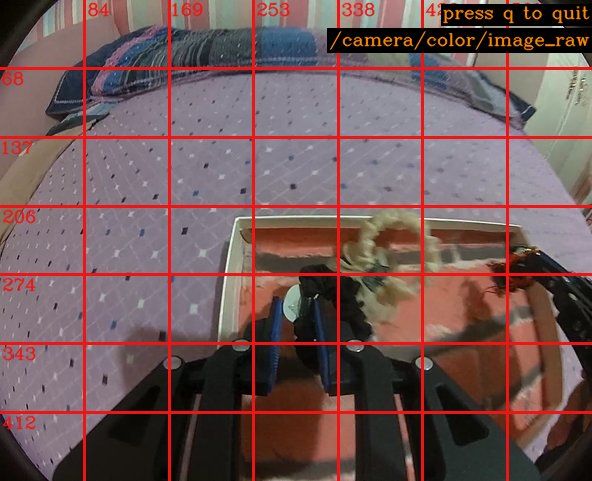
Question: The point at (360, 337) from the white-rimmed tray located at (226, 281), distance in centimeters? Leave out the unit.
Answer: 8.6

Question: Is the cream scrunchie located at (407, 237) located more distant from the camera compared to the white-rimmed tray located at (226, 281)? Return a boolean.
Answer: true

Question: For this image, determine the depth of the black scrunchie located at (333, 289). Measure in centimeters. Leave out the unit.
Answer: 13.0

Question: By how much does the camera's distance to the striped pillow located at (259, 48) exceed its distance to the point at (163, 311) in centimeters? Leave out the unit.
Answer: 33.4

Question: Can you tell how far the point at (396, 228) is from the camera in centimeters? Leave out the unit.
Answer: 15.9

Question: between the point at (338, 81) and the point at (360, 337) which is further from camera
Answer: point at (338, 81)

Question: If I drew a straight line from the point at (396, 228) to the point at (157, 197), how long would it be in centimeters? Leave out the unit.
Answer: 24.9

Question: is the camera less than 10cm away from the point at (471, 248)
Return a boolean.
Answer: false

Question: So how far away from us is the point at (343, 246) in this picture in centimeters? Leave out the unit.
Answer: 18.8

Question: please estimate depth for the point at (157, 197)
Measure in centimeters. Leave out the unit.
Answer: 22.7

